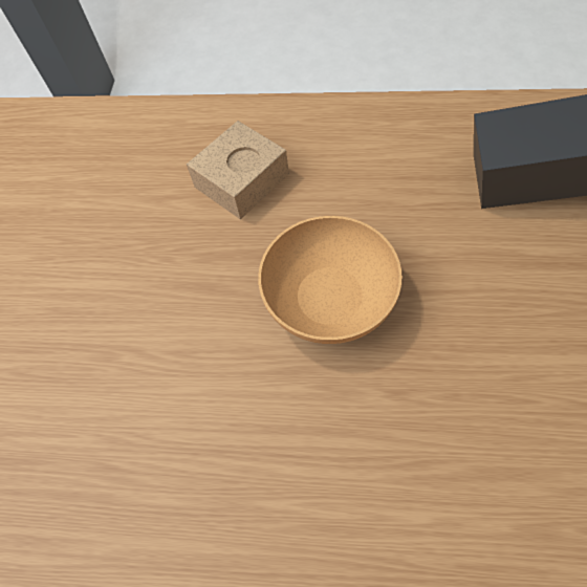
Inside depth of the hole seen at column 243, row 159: 0.4cm
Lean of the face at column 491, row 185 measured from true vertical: 0 deg
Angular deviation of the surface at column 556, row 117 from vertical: 78 deg
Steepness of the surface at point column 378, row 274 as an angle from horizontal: 43 deg
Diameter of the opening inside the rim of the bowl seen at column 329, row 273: 9.5cm
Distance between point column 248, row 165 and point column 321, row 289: 12.1cm
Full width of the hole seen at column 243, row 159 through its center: 2.8cm
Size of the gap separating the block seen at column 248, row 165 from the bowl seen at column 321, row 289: 5.4cm
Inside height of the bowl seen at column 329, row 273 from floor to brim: 3.1cm
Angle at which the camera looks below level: 62 deg
